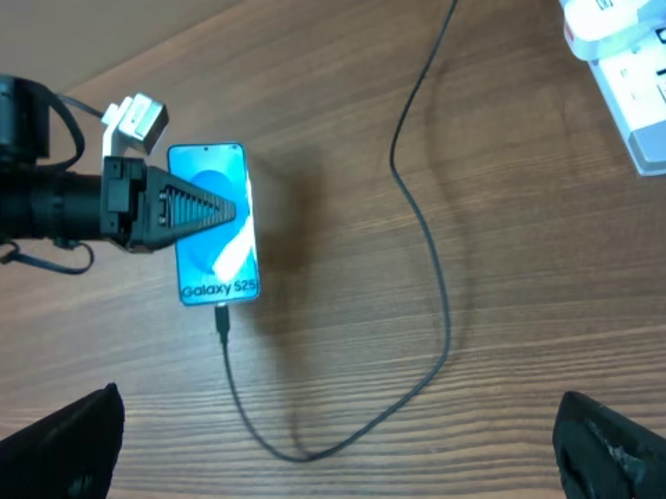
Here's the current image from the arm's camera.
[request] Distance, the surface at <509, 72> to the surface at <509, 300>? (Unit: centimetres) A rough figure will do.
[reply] About 21 centimetres apart.
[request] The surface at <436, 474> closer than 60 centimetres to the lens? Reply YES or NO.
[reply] YES
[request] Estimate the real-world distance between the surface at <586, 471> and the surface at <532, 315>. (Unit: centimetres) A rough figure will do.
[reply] Roughly 28 centimetres.
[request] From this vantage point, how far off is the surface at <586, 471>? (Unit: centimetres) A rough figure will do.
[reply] The surface at <586, 471> sits about 8 centimetres away.
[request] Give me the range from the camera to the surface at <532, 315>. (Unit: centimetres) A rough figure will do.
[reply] Roughly 35 centimetres from the viewpoint.
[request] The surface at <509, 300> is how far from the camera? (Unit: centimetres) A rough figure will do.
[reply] About 36 centimetres from the camera.
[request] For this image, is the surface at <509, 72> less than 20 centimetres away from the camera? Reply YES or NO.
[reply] NO
